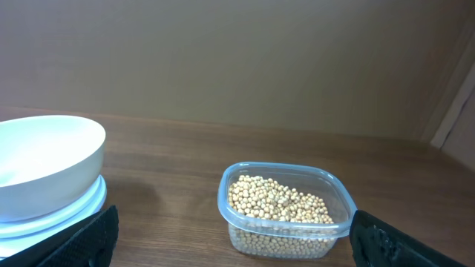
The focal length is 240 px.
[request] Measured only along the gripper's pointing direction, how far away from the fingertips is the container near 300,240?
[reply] 0.117 m
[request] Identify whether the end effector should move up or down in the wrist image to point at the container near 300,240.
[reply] Down
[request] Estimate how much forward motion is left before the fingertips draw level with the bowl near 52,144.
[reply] 0.240 m
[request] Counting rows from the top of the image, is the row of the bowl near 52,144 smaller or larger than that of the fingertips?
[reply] Smaller
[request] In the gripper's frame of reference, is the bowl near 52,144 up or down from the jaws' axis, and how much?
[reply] Down by 0.092 m
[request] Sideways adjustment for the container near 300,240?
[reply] Right by 0.071 m
